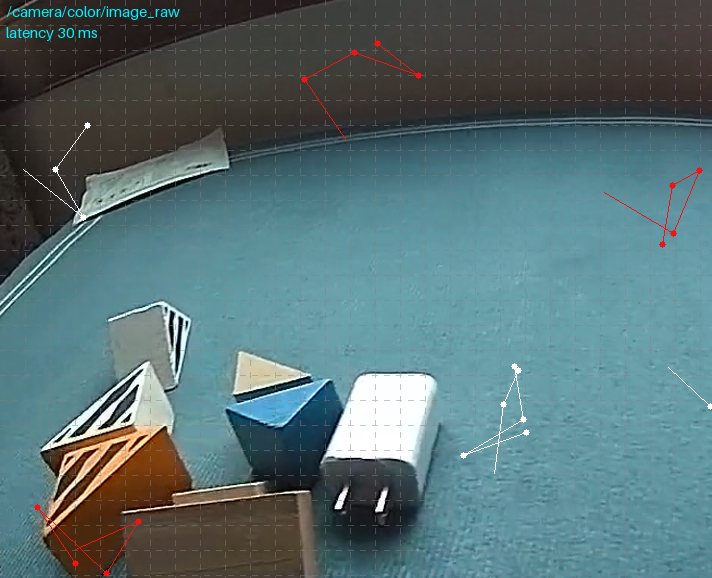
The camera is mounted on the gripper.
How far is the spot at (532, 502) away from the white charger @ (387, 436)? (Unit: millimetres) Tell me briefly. Close to 49 mm.
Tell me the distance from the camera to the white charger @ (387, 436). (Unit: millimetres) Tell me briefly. Somewhere near 203 mm.
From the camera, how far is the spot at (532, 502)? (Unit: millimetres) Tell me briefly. 194 mm.
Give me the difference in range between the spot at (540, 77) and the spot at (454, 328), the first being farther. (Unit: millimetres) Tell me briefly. Looks like 297 mm.
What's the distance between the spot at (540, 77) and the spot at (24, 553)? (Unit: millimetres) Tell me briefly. Roughly 546 mm.
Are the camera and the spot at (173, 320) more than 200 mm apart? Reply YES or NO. YES.
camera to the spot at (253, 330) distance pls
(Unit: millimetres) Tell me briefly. 325 mm or so.
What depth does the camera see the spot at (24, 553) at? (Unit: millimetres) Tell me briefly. I'd estimate 228 mm.
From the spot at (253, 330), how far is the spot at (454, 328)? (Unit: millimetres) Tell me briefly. It comes to 99 mm.
